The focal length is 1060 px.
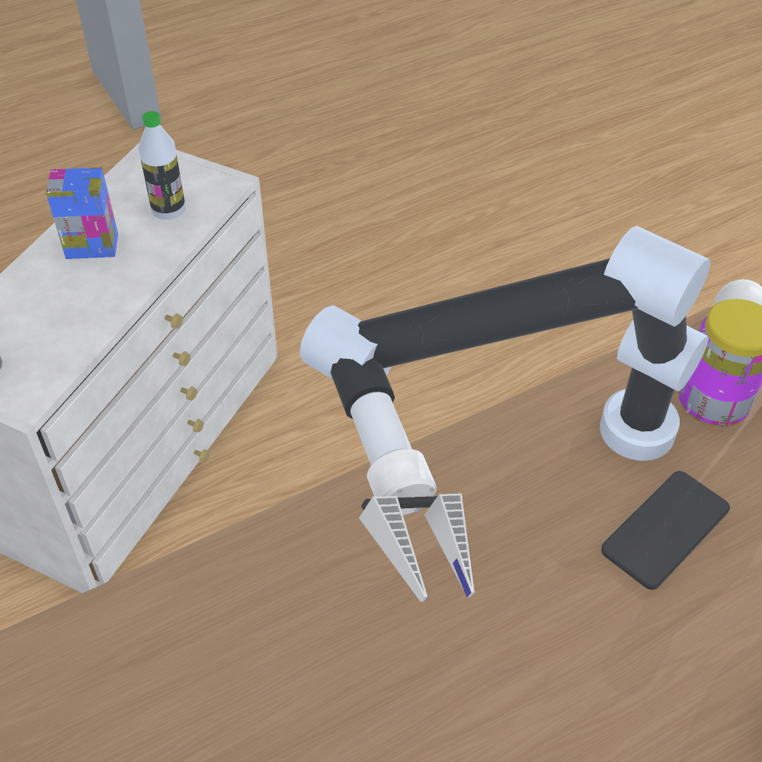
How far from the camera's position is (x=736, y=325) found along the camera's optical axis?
117.0 cm

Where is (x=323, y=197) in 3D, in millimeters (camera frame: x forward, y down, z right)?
(2812, -488, -153)

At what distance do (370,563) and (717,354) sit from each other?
0.446m

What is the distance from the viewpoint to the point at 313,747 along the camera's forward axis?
3.281ft

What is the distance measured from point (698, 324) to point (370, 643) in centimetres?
61.4

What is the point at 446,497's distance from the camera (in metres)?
0.959

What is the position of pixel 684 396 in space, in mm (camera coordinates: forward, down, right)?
(1255, 19, 361)

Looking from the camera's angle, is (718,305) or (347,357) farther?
(718,305)

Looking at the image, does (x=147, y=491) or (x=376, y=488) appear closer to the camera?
(x=376, y=488)

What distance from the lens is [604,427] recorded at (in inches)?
48.20

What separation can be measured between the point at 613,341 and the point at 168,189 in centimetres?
111.6

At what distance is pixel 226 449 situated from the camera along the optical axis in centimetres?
226.7

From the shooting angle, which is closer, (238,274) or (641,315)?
(641,315)

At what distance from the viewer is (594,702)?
1030 mm

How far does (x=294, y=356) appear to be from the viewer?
2.444m

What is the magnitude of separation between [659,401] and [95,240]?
1.107 metres

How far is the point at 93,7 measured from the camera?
284.6cm
